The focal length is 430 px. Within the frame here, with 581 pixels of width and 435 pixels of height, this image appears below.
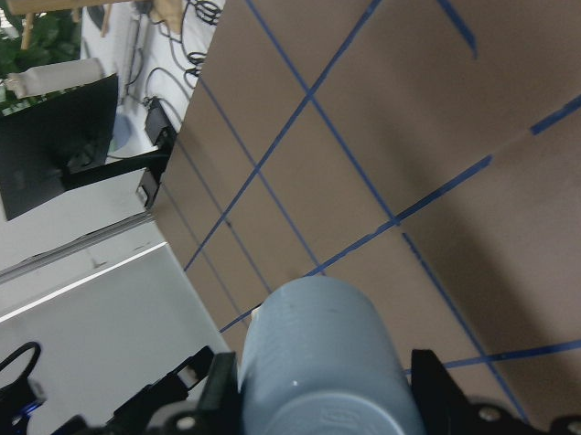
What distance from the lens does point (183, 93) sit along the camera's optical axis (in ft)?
5.024

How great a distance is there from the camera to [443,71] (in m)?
0.495

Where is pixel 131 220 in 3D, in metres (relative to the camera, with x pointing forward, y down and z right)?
(1.477, 0.011, -0.552)

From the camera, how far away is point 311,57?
0.640 m

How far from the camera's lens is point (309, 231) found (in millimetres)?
819

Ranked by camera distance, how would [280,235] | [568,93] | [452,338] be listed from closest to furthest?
[568,93] → [452,338] → [280,235]

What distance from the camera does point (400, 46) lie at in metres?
0.524

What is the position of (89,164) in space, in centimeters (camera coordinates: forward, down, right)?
(132.3, -16.3, -62.5)

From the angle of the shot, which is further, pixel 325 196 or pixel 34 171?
pixel 34 171

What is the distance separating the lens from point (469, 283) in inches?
23.00

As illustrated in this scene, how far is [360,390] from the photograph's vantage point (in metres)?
0.126

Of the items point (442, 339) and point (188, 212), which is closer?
point (442, 339)

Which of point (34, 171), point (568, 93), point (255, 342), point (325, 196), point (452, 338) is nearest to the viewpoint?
point (255, 342)

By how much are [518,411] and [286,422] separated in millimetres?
624

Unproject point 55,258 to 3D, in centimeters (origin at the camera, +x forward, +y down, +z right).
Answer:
(133.6, 12.8, -73.8)

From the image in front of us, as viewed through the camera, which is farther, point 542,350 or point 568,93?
point 542,350

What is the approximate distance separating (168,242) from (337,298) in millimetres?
1356

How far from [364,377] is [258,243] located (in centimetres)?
86.5

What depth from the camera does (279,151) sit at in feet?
2.597

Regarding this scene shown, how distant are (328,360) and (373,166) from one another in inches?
20.72

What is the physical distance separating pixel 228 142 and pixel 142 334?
6.174ft

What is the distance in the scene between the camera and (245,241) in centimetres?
103.3

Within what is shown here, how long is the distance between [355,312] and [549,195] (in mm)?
394
